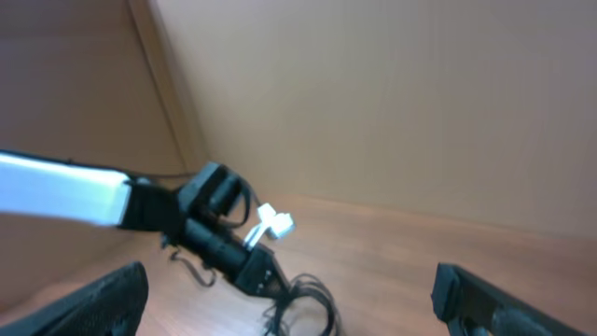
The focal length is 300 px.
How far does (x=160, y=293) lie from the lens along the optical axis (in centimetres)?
68.6

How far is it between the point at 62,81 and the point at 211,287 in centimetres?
66.2

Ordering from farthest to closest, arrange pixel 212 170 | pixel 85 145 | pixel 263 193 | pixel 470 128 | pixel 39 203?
pixel 263 193, pixel 85 145, pixel 470 128, pixel 212 170, pixel 39 203

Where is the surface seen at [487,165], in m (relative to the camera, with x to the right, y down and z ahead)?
(0.385, -0.003, 0.603)

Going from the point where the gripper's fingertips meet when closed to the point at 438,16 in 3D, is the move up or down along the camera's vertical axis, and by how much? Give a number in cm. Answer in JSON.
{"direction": "up", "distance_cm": 30.4}

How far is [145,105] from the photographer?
3.173 ft

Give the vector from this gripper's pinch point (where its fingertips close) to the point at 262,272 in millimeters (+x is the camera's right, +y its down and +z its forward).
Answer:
(-46, 111, 325)

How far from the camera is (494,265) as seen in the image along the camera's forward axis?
55.9 cm

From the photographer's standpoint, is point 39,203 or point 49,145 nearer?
point 39,203

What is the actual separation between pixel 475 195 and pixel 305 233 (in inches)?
15.80

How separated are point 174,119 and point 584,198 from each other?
1.089 meters

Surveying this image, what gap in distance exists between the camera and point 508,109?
0.540 metres

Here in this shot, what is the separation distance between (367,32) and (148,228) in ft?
1.782

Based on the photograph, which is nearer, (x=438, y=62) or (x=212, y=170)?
(x=212, y=170)

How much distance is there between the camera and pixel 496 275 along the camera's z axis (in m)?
0.536

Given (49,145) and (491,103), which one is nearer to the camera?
(491,103)

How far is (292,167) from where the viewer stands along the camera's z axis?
931 mm

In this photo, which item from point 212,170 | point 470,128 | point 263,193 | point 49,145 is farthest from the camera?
point 263,193

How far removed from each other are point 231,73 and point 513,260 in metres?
0.826

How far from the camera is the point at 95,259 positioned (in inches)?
34.90

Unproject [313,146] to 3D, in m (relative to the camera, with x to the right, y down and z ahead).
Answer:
(0.051, -0.059, 0.846)

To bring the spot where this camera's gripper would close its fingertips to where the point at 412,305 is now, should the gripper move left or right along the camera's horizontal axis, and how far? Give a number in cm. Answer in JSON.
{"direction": "right", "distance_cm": 20.2}

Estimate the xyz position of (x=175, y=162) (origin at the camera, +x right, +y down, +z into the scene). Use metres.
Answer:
(-0.422, -0.015, 1.065)

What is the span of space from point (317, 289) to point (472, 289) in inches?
22.04

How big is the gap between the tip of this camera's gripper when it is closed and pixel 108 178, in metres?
0.309

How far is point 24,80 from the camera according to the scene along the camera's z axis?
728mm

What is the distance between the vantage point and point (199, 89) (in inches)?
40.24
